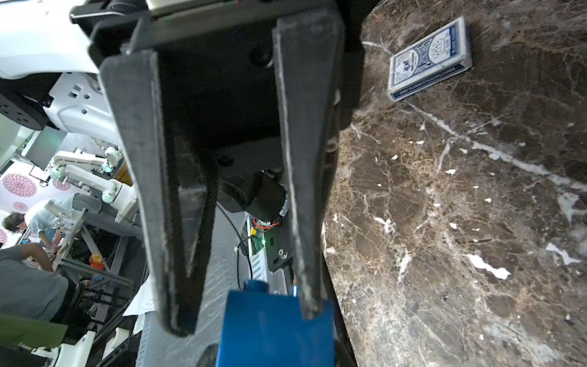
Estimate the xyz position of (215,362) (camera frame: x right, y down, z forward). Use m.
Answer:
(-0.022, 0.047, 0.077)

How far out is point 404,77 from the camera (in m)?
0.385

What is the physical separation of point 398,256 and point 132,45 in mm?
282

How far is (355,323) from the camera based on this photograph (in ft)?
0.968

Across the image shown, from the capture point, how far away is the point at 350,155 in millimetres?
416

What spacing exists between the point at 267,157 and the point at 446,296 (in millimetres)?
208

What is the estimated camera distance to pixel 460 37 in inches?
13.80

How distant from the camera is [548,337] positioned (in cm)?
20.1

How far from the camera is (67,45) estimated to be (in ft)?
0.704

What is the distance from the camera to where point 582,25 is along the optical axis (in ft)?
0.933

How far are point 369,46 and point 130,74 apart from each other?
1.610ft

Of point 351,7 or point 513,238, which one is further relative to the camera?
point 513,238

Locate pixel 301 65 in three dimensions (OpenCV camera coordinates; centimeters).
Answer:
(0.2, -3.2, 8.7)

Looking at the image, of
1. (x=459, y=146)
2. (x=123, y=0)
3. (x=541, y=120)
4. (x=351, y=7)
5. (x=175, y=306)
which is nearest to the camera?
(x=175, y=306)

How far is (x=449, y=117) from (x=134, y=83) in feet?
1.093

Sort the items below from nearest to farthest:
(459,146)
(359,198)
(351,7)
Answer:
(351,7)
(459,146)
(359,198)

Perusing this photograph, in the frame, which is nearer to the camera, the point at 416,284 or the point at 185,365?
the point at 416,284

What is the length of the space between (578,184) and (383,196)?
0.511 feet

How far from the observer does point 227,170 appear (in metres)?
0.141

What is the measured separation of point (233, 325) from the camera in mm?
80

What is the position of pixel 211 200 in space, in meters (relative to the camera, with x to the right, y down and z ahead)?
(-0.037, 0.007, 0.123)

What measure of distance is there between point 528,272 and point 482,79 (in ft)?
0.642
